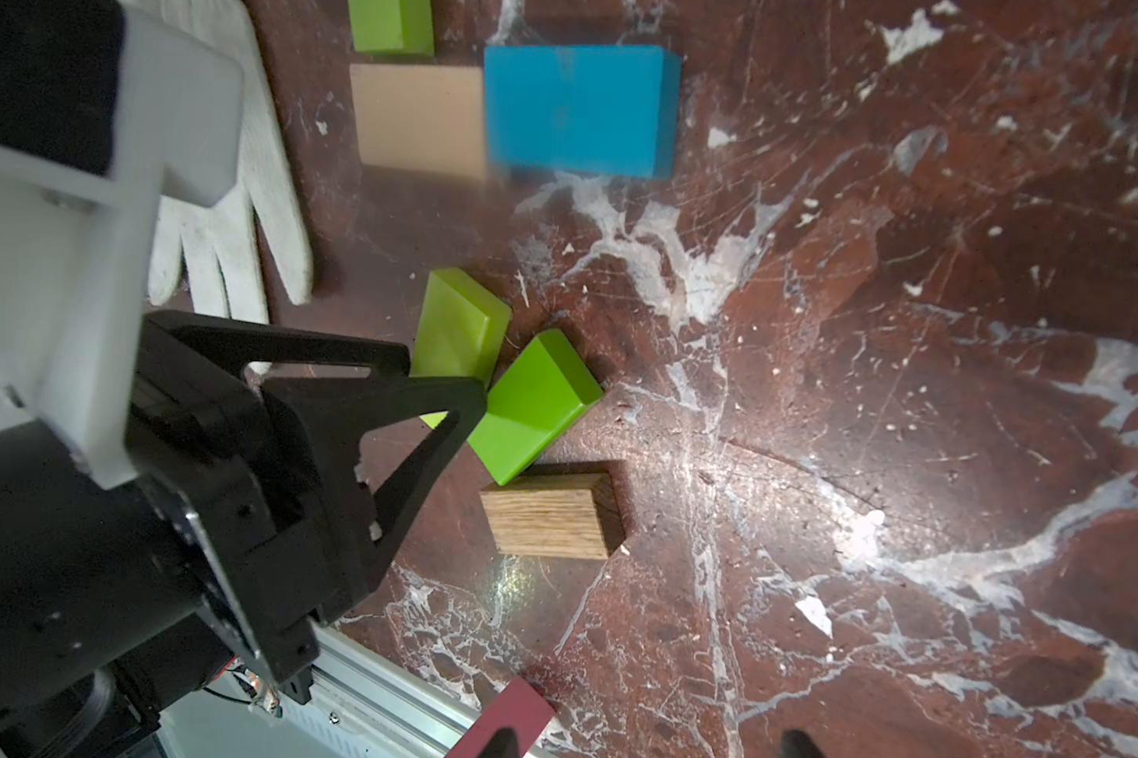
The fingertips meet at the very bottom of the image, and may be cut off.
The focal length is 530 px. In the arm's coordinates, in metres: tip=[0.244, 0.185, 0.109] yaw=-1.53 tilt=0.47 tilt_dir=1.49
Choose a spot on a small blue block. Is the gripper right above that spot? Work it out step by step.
Small blue block: pixel (582, 106)
Where the gripper would land: (786, 495)
Error right in the picture ≈ -0.067 m
Error up in the picture ≈ 0.110 m
Picture right, in the arm's axes = (cos(yaw), sin(yaw)) = (cos(-1.53), sin(-1.53)) = (0.041, -0.999)
Picture up, in the arm's axes = (-sin(yaw), cos(yaw)) = (0.999, 0.041)
Move = error right × picture right + error up × picture up = -0.067 × (0.041, -0.999) + 0.110 × (0.999, 0.041) = (0.107, 0.071) m
Target = tip + move = (0.244, 0.185) + (0.107, 0.071) = (0.351, 0.256) m
Length of the move = √(0.107² + 0.071²) = 0.128 m
Lined up (within 0.02 m)? 0.128 ≥ 0.02, so no
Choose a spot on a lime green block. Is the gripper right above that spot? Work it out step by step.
Lime green block: pixel (546, 391)
Where the gripper would land: (786, 495)
Error right in the picture ≈ -0.085 m
Error up in the picture ≈ 0.026 m
Picture right, in the arm's axes = (cos(yaw), sin(yaw)) = (cos(-1.53), sin(-1.53)) = (0.041, -0.999)
Picture up, in the arm's axes = (-sin(yaw), cos(yaw)) = (0.999, 0.041)
Move = error right × picture right + error up × picture up = -0.085 × (0.041, -0.999) + 0.026 × (0.999, 0.041) = (0.022, 0.086) m
Target = tip + move = (0.244, 0.185) + (0.022, 0.086) = (0.266, 0.271) m
Length of the move = √(0.022² + 0.086²) = 0.089 m
Lined up (within 0.02 m)? 0.089 ≥ 0.02, so no
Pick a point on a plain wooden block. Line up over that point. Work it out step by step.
Plain wooden block: pixel (551, 514)
Where the gripper would land: (786, 495)
Error right in the picture ≈ -0.088 m
Error up in the picture ≈ -0.021 m
Picture right, in the arm's axes = (cos(yaw), sin(yaw)) = (cos(-1.53), sin(-1.53)) = (0.041, -0.999)
Picture up, in the arm's axes = (-sin(yaw), cos(yaw)) = (0.999, 0.041)
Move = error right × picture right + error up × picture up = -0.088 × (0.041, -0.999) + (-0.021) × (0.999, 0.041) = (-0.025, 0.087) m
Target = tip + move = (0.244, 0.185) + (-0.025, 0.087) = (0.219, 0.272) m
Length of the move = √((-0.025)² + 0.087²) = 0.091 m
Lined up to begin with (within 0.02 m)? 0.091 ≥ 0.02, so no
